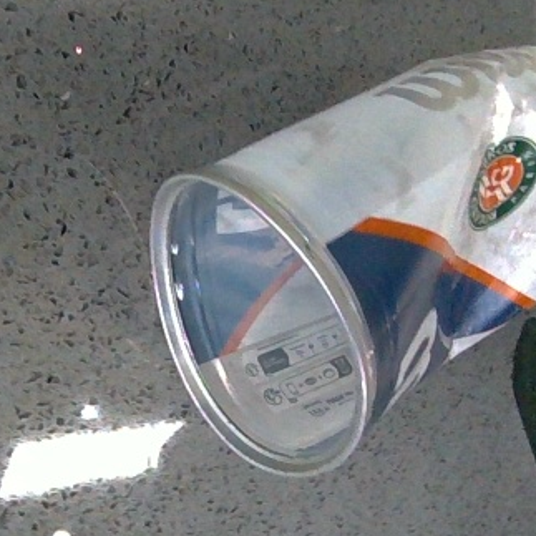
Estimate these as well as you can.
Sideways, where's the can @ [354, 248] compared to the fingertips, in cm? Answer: right: 2.6 cm
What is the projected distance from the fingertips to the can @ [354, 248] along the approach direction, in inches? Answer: 1.2 in
